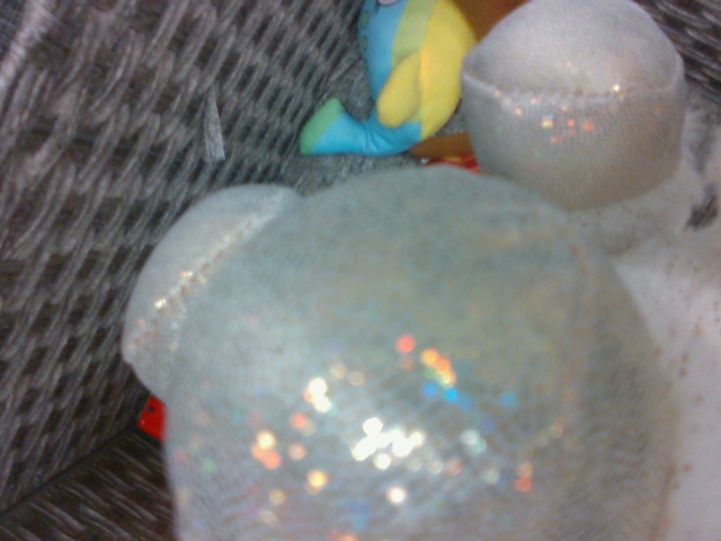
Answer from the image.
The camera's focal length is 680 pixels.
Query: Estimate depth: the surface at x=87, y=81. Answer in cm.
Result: 26.9cm or so.
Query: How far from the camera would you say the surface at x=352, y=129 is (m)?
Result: Estimated at 0.518m.
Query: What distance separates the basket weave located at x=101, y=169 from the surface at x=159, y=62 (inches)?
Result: I get 2.2in.
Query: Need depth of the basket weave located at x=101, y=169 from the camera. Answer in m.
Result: Depth: 0.313m.
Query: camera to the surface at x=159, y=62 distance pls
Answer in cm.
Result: The depth is 31.0cm.
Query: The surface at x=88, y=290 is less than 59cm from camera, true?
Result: Yes
